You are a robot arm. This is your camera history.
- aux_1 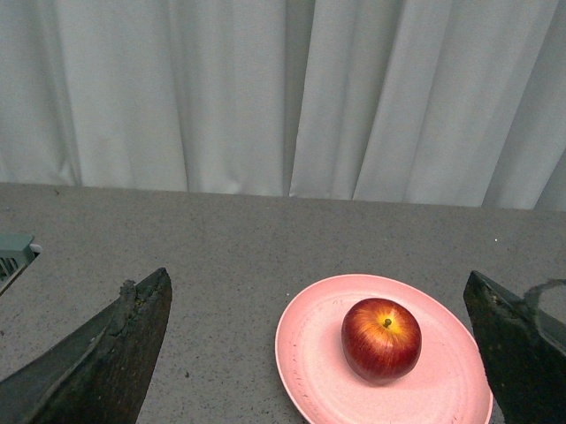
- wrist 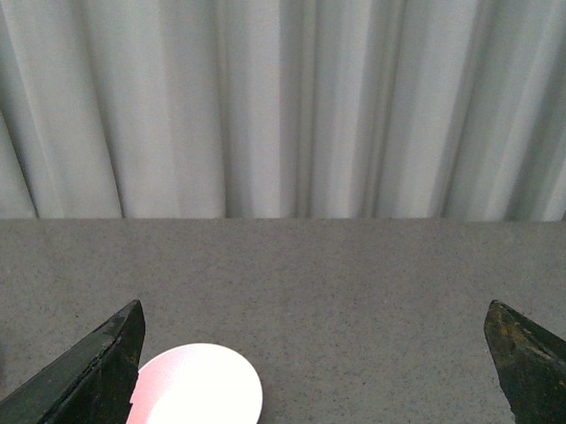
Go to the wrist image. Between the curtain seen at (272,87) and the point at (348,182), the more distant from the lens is the point at (348,182).
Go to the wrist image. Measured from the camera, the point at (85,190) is 657 mm away.
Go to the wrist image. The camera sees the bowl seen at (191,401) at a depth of 400 mm.
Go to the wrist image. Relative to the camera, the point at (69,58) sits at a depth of 550 mm.
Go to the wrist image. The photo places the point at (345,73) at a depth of 610 mm.
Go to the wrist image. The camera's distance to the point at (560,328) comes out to 498 mm.
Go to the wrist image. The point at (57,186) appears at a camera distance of 646 mm.
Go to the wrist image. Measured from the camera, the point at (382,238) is 659 mm away.
